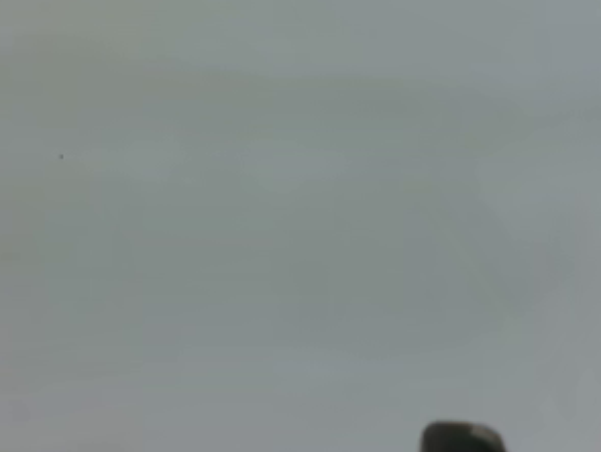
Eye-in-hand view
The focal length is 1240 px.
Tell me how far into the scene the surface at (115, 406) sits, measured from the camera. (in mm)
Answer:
481 millimeters
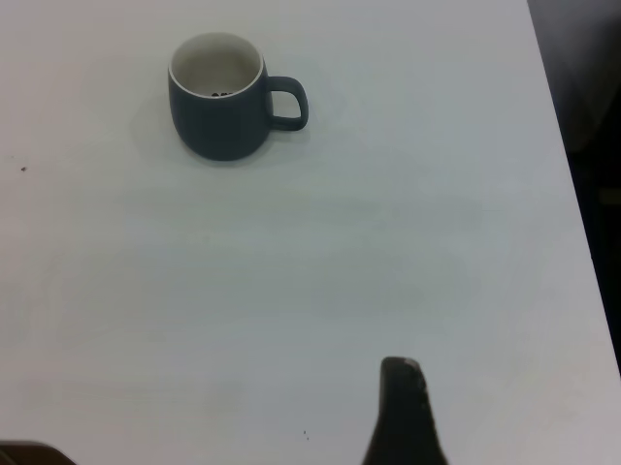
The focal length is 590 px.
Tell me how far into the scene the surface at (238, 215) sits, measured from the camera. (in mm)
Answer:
541 millimeters
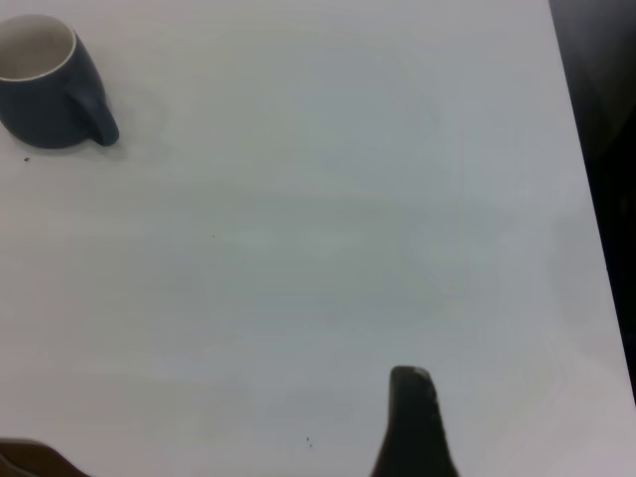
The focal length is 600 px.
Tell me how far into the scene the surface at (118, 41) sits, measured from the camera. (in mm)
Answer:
628 millimeters
